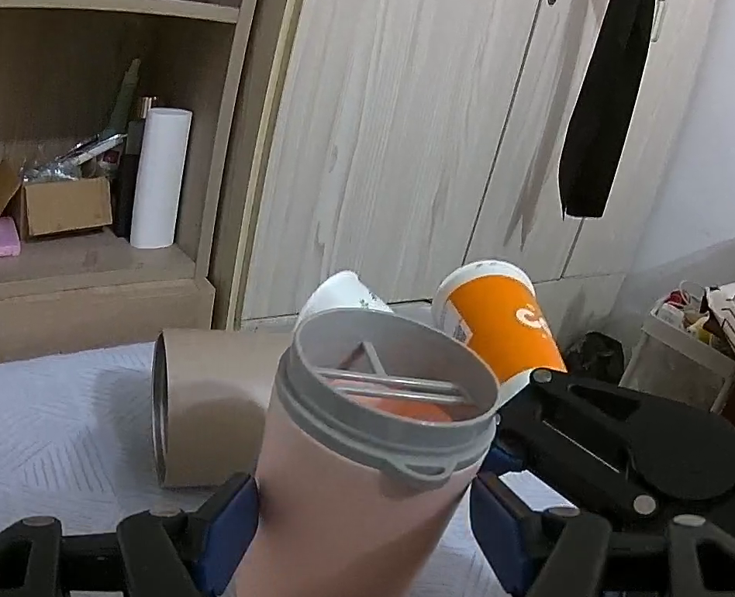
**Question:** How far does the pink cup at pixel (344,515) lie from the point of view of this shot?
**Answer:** 11.8cm

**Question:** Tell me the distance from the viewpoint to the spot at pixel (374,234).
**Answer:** 77.3cm

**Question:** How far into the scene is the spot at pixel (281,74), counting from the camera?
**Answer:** 58.7cm

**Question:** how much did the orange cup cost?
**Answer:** can't tell from the photo

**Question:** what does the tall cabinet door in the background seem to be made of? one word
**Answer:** wood

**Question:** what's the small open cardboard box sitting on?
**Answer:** it's on a shelf in the wooden cabinet on the left.

